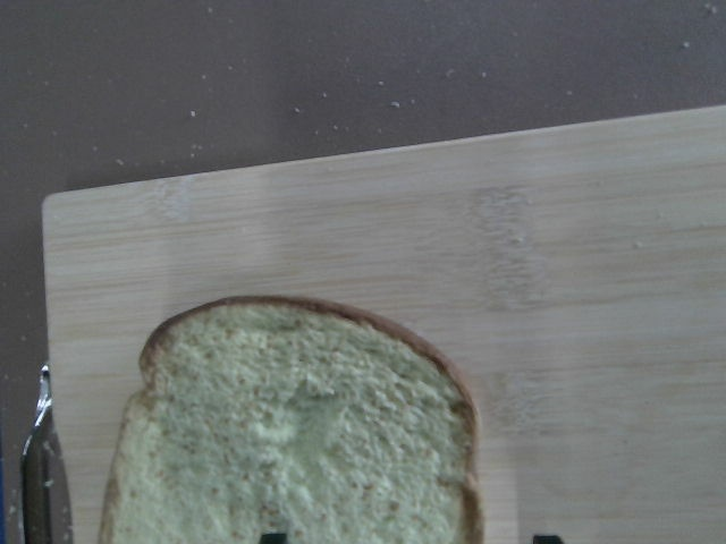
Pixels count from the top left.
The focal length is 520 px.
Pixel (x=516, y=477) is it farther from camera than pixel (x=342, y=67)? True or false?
false
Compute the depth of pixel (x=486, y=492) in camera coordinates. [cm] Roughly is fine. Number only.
16
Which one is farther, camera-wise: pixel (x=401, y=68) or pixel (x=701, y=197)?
pixel (x=401, y=68)
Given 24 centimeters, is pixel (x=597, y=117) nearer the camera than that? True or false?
true
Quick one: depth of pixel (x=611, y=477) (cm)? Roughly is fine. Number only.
16
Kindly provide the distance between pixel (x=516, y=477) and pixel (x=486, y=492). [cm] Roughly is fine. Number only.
1
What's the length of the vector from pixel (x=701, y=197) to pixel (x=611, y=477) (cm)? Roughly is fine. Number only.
9
